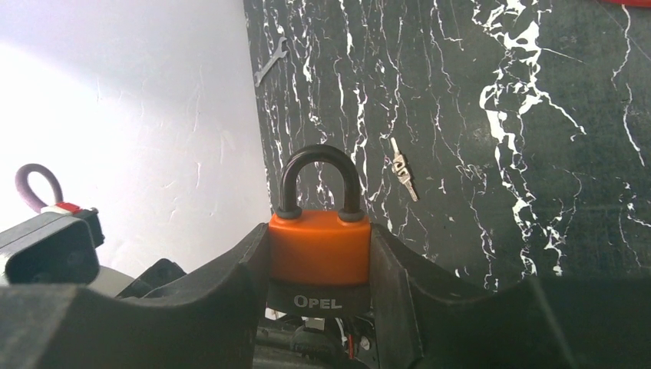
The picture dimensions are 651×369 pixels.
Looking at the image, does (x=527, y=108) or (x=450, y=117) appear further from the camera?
(x=450, y=117)

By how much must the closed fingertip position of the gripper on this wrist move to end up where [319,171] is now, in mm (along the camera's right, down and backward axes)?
(-9, -46, -417)

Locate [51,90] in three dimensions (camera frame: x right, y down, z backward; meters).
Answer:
(-0.532, -0.189, -0.638)

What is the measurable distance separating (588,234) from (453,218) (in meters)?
0.118

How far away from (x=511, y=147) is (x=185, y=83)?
28.05 inches

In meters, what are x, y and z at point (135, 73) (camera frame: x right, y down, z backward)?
(-0.412, -0.247, -0.714)

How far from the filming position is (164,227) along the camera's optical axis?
2.359ft

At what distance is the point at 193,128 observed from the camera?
0.766 metres

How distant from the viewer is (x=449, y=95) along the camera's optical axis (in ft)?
1.079

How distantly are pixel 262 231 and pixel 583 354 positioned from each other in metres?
0.110

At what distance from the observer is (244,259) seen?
0.326 feet

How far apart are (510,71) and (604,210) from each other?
0.128 metres

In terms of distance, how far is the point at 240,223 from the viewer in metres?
0.801

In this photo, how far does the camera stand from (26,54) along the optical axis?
0.624m

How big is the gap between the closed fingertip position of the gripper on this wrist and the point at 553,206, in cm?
21.0

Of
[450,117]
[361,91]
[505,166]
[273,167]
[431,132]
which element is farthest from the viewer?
[273,167]

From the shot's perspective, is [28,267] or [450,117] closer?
[28,267]

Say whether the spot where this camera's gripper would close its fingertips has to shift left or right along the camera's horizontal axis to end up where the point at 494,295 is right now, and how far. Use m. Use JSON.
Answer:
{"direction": "right", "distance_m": 0.024}

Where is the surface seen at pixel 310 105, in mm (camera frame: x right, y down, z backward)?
(-27, -140, -570)

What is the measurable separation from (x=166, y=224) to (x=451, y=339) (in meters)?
0.764

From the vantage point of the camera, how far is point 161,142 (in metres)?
0.729

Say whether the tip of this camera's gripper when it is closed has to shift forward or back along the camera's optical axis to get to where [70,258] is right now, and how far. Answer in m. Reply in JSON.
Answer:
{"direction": "forward", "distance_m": 0.029}

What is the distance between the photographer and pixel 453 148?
33.2 centimetres

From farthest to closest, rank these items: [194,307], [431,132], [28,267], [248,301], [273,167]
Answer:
1. [273,167]
2. [431,132]
3. [28,267]
4. [248,301]
5. [194,307]

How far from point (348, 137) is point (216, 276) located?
415 millimetres

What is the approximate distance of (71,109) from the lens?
0.651m

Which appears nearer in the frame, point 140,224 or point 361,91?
point 361,91
